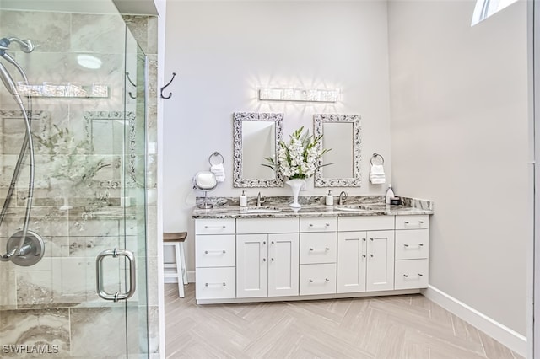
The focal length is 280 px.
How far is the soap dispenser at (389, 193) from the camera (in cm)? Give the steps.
Opposite edges: (389, 185), (389, 204)
Physical span ≈ 23.7 cm
Span in pixels = 204 − 185 = 19 px
Depth = focal length × physical span / span in pixels = 280 × 23.7 / 19 = 349.3 cm
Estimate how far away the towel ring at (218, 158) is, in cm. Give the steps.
Opposite edges: (208, 159), (224, 159)
Physical span ≈ 19.2 cm
Span in pixels = 224 − 208 = 16 px
Depth = focal length × physical span / span in pixels = 280 × 19.2 / 16 = 336.0 cm
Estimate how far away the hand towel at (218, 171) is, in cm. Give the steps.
Opposite edges: (220, 163), (220, 182)
Physical span ≈ 22.0 cm
Span in pixels = 182 − 163 = 19 px
Depth = focal length × physical span / span in pixels = 280 × 22.0 / 19 = 324.2 cm
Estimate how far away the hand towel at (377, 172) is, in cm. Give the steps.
Opposite edges: (377, 164), (377, 184)
Physical span ≈ 24.5 cm
Span in pixels = 184 − 164 = 20 px
Depth = focal length × physical span / span in pixels = 280 × 24.5 / 20 = 343.0 cm
